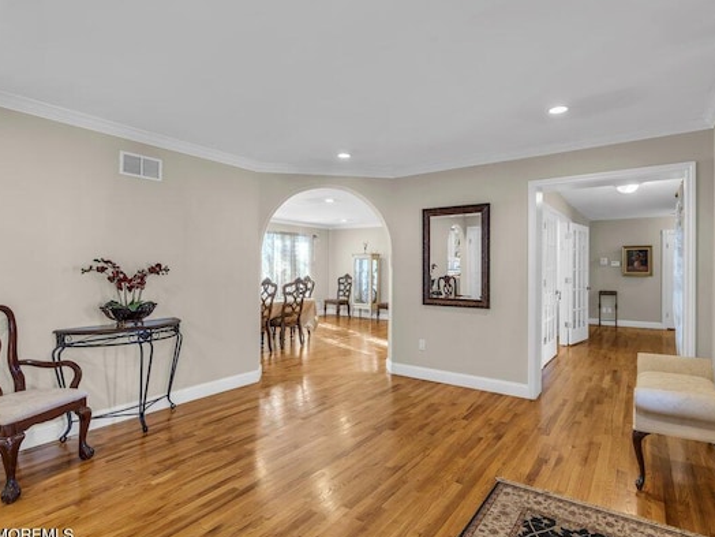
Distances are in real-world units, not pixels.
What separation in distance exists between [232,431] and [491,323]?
108 inches

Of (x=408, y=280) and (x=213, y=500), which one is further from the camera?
(x=408, y=280)

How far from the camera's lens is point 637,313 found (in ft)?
29.2

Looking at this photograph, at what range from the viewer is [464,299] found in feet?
15.1

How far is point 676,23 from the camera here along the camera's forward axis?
1.99 metres

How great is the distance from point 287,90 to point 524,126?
1.96 metres

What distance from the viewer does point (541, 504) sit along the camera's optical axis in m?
2.28

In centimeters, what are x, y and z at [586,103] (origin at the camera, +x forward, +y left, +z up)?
(296, -165, 119)

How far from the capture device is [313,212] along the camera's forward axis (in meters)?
9.13

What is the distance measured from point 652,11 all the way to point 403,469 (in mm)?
2851

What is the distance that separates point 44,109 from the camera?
3.20m

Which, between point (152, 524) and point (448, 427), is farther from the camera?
point (448, 427)

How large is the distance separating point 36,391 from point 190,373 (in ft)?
4.77

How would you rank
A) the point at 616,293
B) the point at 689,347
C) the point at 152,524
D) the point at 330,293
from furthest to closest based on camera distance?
the point at 330,293, the point at 616,293, the point at 689,347, the point at 152,524

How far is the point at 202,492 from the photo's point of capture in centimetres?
249

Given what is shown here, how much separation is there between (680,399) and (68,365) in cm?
392

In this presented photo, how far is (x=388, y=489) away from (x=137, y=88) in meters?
3.02

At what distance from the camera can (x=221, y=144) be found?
4088mm

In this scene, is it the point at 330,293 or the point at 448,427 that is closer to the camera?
the point at 448,427

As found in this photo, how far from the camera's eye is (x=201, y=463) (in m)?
2.86

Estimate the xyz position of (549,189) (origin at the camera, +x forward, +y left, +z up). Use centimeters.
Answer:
(416, -194, 80)

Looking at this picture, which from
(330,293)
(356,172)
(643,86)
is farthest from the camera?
(330,293)

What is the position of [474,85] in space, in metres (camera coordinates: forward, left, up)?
(2.71, -0.76, 1.19)
